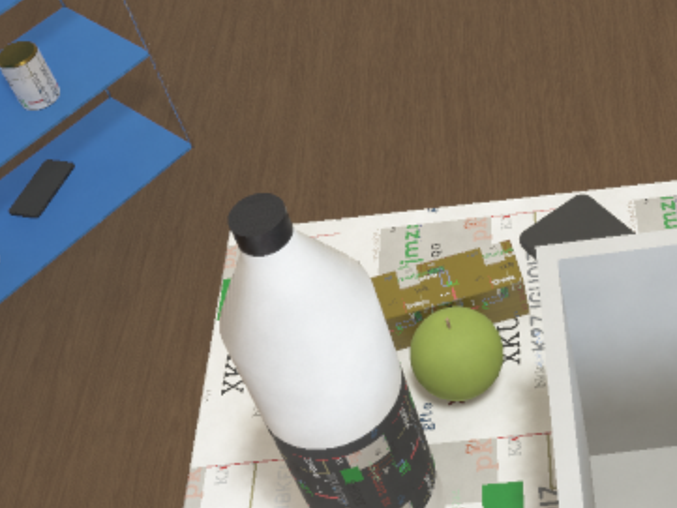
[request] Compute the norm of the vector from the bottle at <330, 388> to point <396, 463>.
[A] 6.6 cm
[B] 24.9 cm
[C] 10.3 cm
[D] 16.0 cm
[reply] [C]
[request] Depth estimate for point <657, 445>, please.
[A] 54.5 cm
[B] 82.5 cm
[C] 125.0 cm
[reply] [B]
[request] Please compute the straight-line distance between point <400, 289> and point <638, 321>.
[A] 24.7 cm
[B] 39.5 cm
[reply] [A]
